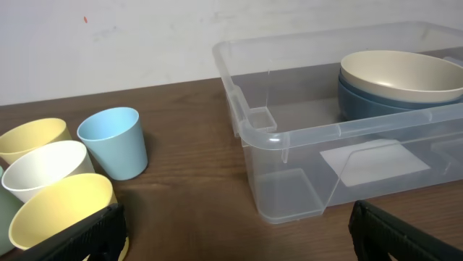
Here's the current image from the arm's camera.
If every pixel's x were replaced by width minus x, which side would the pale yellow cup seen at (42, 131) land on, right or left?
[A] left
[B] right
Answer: B
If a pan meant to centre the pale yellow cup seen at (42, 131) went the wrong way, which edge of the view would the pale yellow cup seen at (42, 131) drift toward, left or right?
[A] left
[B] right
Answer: A
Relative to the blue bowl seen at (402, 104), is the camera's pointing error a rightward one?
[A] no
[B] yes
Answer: A
